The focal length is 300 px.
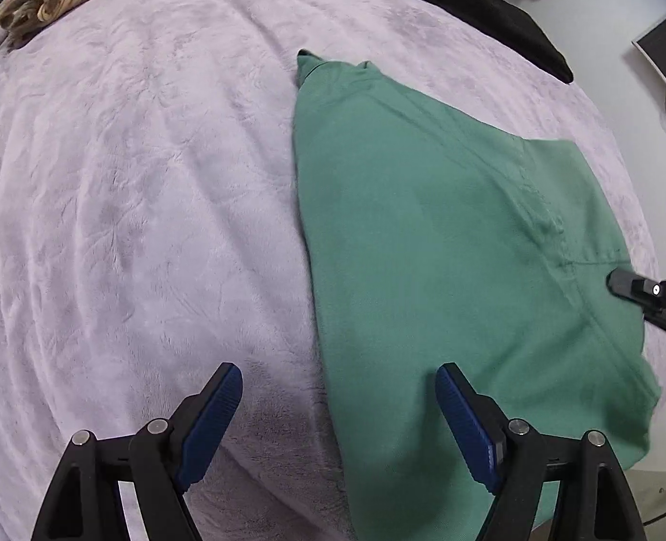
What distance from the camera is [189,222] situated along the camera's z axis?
171 millimetres

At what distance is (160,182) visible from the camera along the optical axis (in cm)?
17.5

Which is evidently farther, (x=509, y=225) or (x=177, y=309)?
(x=509, y=225)

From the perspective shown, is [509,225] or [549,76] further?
[549,76]

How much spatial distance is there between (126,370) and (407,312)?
178 millimetres

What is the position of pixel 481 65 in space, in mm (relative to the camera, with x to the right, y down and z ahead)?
(218, -310, 321)

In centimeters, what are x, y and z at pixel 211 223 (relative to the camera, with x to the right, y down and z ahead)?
(-7.6, -3.0, 17.4)

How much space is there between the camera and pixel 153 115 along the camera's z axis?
189 mm

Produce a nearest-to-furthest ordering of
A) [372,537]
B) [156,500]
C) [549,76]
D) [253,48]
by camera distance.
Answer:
1. [156,500]
2. [372,537]
3. [253,48]
4. [549,76]

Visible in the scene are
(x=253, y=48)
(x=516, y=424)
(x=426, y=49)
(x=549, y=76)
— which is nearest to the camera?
(x=516, y=424)

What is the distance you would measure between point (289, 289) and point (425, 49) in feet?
1.199

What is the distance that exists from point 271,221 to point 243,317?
0.062m

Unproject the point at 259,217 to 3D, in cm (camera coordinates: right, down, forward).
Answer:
(-4.7, -3.4, 18.1)

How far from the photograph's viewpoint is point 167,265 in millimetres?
162

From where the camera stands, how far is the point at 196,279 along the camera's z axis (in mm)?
162

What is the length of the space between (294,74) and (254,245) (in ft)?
0.578

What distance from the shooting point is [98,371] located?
5.49 inches

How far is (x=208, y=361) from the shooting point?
0.154 metres

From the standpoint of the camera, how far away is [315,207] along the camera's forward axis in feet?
0.617

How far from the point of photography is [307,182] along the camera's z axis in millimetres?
194

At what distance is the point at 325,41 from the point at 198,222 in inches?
9.73

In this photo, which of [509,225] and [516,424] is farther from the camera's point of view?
[509,225]

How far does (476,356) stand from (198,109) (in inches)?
10.67
